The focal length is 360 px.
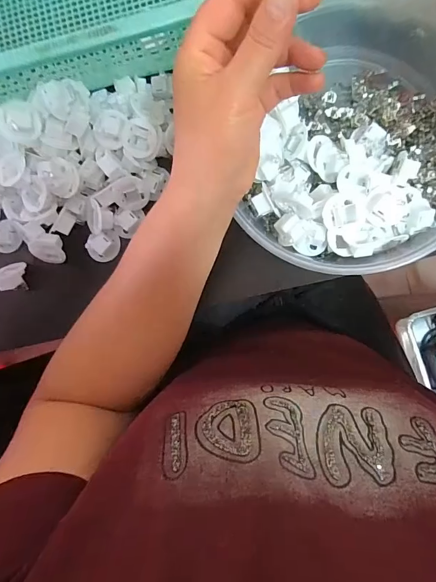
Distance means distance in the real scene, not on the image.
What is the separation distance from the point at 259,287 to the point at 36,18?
0.370 meters

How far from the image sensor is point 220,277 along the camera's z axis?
1.349 ft

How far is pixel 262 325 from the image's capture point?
42.9cm

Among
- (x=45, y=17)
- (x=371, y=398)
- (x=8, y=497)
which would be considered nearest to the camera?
(x=8, y=497)

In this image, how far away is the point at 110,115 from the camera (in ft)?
1.039

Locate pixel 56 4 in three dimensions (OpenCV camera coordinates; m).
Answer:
(-0.164, -0.294, 0.369)

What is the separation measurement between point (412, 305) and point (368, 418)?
93.1 centimetres

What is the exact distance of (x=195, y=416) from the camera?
24.1cm

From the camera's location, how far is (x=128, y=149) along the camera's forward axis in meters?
0.330

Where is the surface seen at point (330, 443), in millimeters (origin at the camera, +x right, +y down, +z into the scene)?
(70, 94, 221)

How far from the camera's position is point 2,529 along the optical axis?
0.211 meters

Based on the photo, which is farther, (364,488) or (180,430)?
(180,430)

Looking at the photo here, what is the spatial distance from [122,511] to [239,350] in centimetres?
20.3

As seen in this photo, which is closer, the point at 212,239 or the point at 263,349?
the point at 212,239

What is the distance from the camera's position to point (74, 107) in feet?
1.053

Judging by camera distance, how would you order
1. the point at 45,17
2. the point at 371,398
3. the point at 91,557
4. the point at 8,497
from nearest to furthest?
the point at 91,557 → the point at 8,497 → the point at 371,398 → the point at 45,17

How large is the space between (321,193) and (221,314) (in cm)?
18.4

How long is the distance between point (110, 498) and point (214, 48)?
26.1 centimetres

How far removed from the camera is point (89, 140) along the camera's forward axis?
33.5 centimetres

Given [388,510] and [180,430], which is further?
[180,430]

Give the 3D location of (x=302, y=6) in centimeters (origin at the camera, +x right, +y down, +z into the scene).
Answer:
(5.1, -16.9, 20.4)

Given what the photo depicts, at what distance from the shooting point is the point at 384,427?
0.731ft

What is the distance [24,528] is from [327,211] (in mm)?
288
